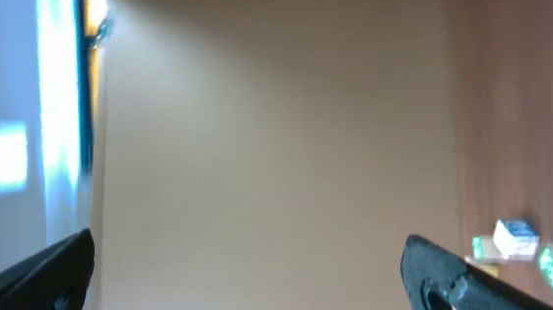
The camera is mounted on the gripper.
Query: The blurred cubes at 515,237: still ahead of the fingertips after they advance 50 centimeters in the direction they face?
Result: No
Query: How far left/right must the TCP travel to sit in line with the blurred cubes at 515,237?
Result: Right 31.8 centimeters
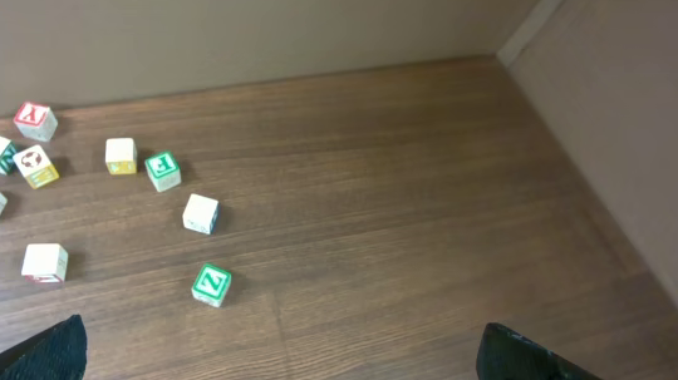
Query: The loose cubes at 210,284: still ahead of the fingertips after they advance 40 centimeters in the direction they face?
Result: No
Query: How far left/right must the TCP travel to sit in line with the loose cubes at 210,284?
Result: Left 7.3 centimeters
